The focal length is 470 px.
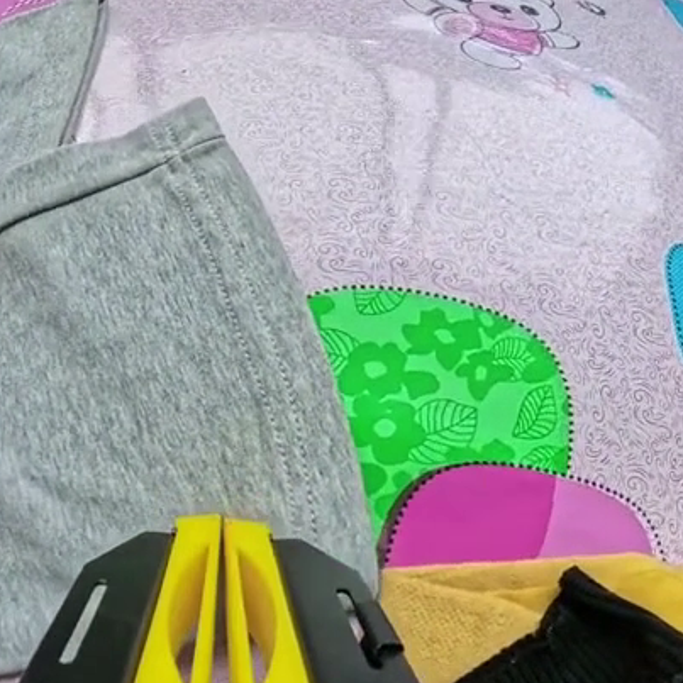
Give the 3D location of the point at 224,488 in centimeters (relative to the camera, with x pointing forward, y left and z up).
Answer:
(14.3, 3.6, -4.6)

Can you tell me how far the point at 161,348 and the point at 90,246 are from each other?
0.06 metres

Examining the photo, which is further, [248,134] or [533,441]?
[248,134]

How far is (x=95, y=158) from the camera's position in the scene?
0.620 ft

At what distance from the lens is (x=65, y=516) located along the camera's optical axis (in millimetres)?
135

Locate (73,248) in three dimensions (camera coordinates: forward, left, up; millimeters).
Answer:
(174, 101, 43)

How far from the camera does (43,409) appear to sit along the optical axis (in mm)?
149

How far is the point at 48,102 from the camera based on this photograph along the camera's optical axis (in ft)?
0.84

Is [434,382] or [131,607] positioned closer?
[131,607]

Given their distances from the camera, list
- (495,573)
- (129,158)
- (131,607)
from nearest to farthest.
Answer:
(131,607), (495,573), (129,158)

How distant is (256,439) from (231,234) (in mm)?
78

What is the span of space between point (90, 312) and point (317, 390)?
0.289ft

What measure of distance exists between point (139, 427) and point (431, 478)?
9.9 centimetres

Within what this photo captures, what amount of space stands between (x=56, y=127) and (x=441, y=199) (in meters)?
0.21

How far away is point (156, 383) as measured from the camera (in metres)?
0.15

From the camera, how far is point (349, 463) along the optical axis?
148 millimetres

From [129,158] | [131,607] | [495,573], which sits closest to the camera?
[131,607]

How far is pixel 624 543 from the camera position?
0.15m

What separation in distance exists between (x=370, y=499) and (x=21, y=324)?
0.15 metres

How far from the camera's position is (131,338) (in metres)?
0.16

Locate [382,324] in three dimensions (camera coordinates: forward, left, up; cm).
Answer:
(17.5, -1.4, 0.6)

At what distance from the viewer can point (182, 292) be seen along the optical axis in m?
0.17

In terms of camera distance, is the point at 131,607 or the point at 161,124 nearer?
the point at 131,607
